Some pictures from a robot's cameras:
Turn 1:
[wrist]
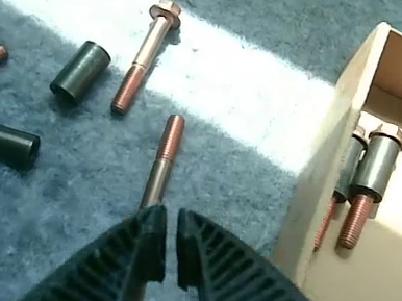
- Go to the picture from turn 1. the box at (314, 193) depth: 8.4 in.
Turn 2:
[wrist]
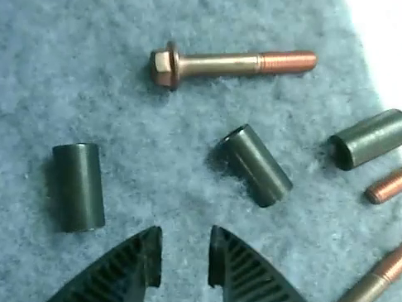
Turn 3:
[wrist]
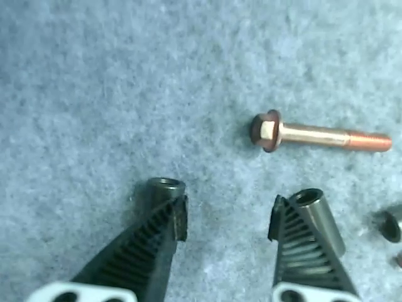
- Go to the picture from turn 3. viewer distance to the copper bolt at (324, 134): 5.4 in.
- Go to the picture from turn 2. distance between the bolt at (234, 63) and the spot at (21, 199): 4.1 in.
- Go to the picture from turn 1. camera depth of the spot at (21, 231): 8.8 in.
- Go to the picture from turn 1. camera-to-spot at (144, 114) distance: 10.1 in.
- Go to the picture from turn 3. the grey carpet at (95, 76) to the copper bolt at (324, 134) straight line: 4.3 in.
